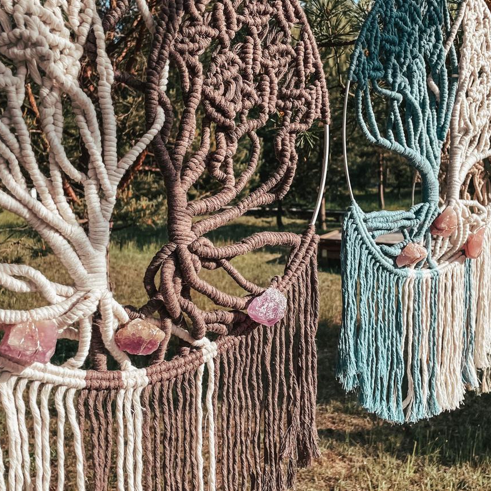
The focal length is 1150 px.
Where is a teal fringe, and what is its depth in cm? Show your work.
Position in the image: (390, 339)
Edges: (355, 207), (426, 418)
Size in the image = √((426 - 355)² + (418 - 207)²) = 223 px
Real size ≈ 20.0 cm
Depth = focal length × real size / size in the image = 1150 × 20.0 / 223 = 103.1 cm
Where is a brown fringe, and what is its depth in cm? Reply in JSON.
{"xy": [241, 441], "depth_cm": 88.4}
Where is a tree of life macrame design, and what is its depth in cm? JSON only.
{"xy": [440, 234], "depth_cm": 107.5}
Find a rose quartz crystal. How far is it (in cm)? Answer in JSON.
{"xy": [29, 342], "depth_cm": 76.8}
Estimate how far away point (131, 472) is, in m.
0.828
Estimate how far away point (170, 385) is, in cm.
83.7
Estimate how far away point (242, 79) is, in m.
0.865
